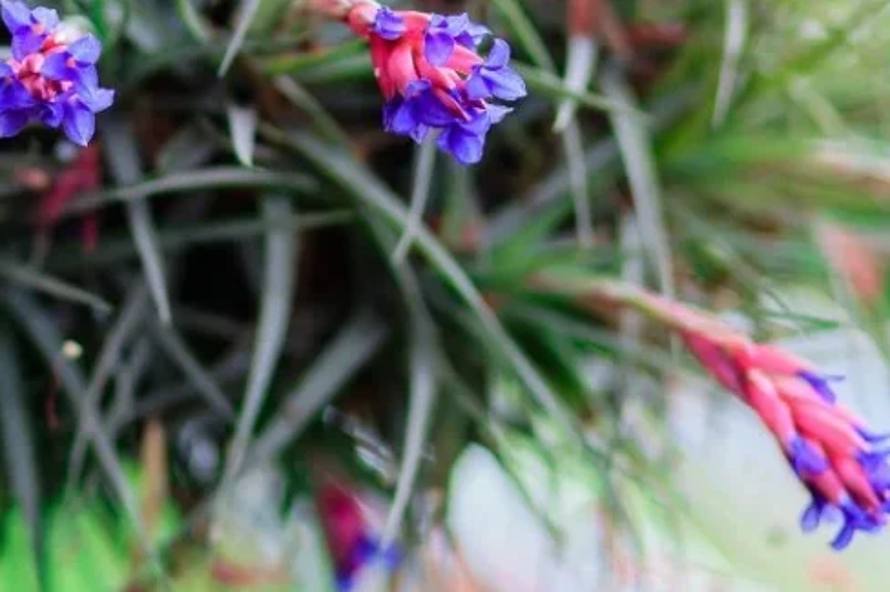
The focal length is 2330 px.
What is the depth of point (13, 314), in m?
0.52
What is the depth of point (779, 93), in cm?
55.5
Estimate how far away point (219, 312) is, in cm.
55.2
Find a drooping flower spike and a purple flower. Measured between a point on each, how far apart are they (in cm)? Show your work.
Drooping flower spike: at (812, 432), depth ≈ 45.8 cm
Purple flower: at (438, 77), depth ≈ 41.5 cm
Gap across the image ≈ 10.4 cm
Depth gap = 45.8 − 41.5 = 4.3 cm
Straight-line distance = √(gap across the image² + depth gap²) = √(10.4² + 4.3²) = 11.3 cm
